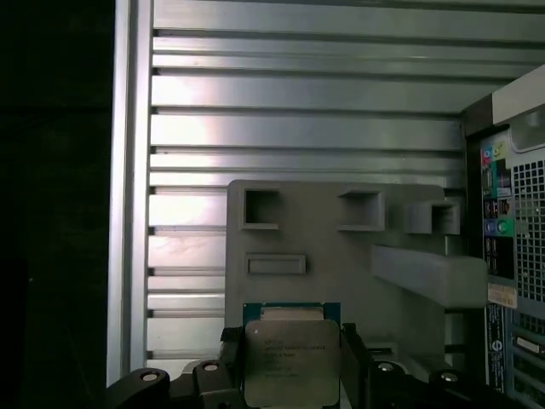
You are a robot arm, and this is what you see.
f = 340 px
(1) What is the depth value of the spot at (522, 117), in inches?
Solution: 10.8 in.
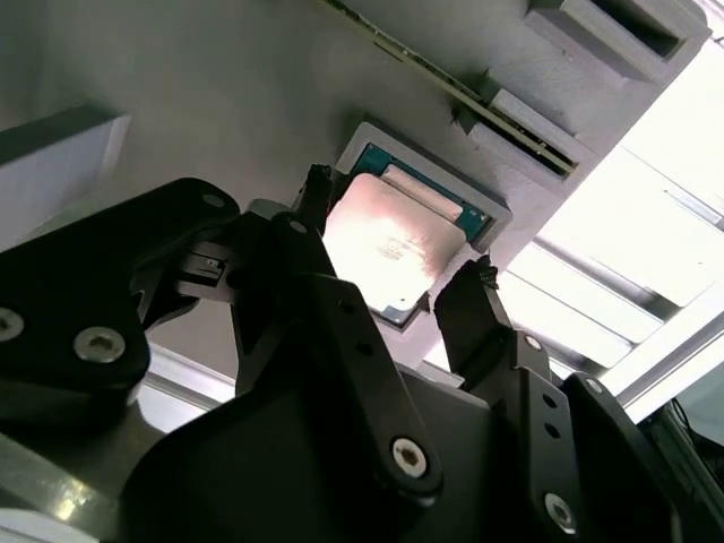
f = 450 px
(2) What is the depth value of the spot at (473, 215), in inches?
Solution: 5.8 in.
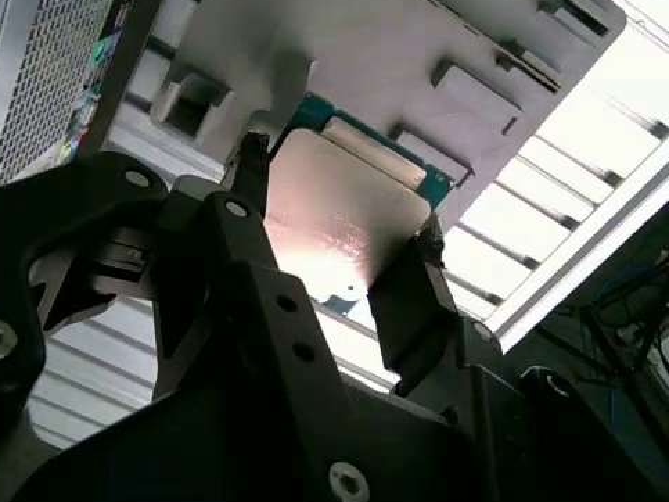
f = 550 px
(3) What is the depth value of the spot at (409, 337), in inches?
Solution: 5.3 in.
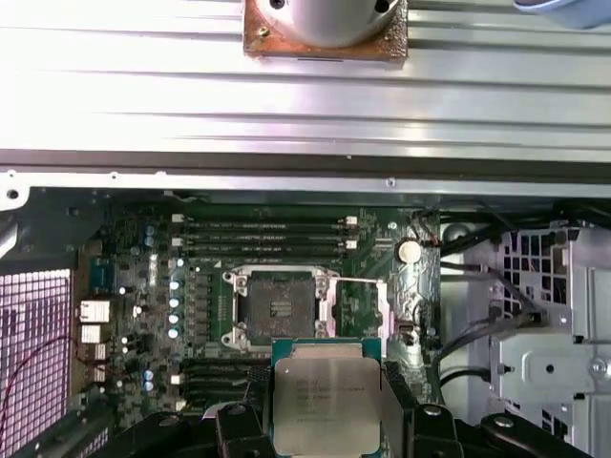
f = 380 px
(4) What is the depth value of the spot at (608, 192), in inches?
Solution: 7.7 in.
